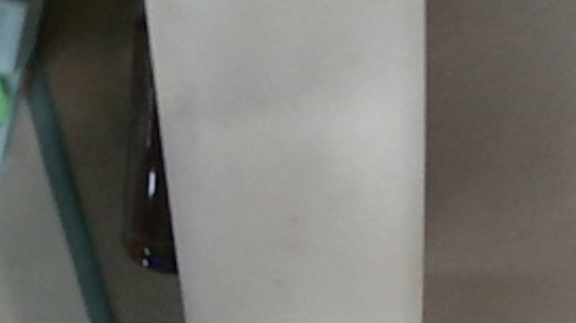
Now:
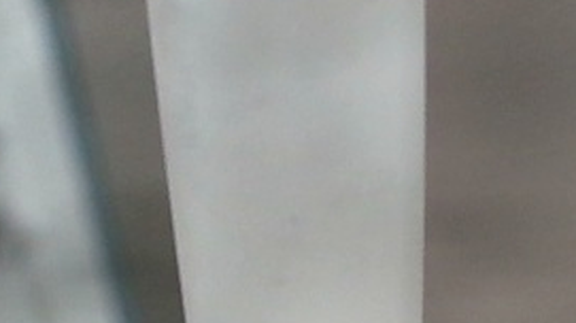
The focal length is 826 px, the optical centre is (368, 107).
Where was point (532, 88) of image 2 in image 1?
out of view
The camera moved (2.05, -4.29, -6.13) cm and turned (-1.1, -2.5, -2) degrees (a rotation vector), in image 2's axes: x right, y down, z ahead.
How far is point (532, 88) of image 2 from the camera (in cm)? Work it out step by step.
Match in image 1: out of view, so can't triangulate
Depth ≈ 21.5 cm
